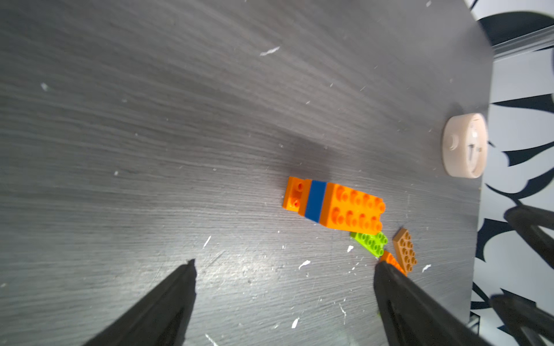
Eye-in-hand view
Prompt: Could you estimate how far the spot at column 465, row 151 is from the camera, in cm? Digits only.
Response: 37.0

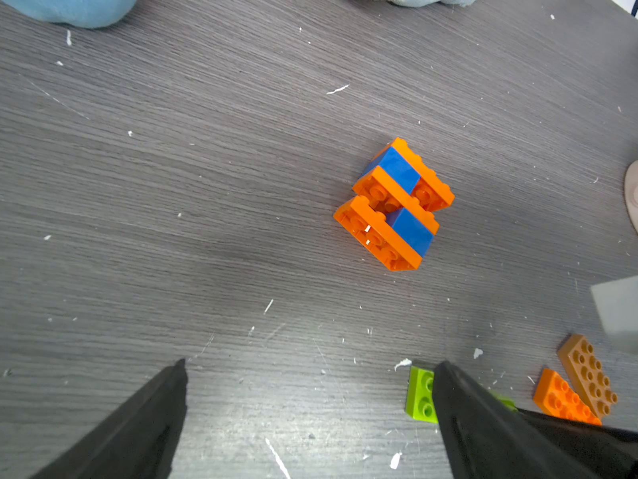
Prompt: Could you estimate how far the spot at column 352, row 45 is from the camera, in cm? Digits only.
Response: 23.9

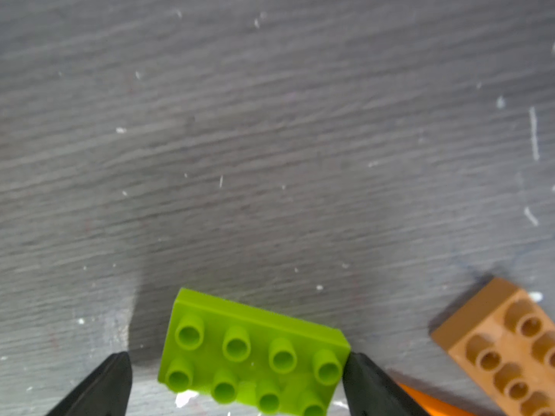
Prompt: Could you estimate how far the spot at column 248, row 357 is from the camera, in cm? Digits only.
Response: 8.4

